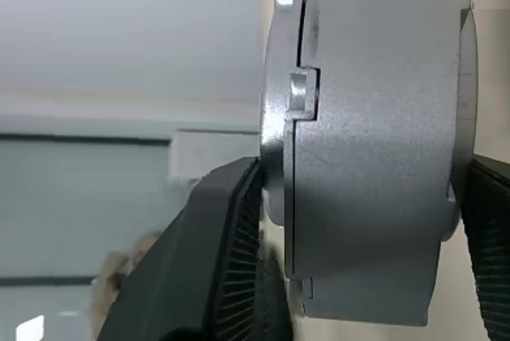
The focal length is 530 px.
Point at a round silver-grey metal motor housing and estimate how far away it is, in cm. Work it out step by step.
Pixel: (371, 101)
Endpoints: (262, 105), (475, 118)
Apparent size = √((475 − 262)² + (118 − 105)²) = 213 px
Real size ≈ 3.7 cm
Depth = focal length × real size / apparent size = 530 × 3.7 / 213 = 9.2 cm
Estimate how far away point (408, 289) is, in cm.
9.8
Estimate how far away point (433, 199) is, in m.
0.09
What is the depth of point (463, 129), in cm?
8.7
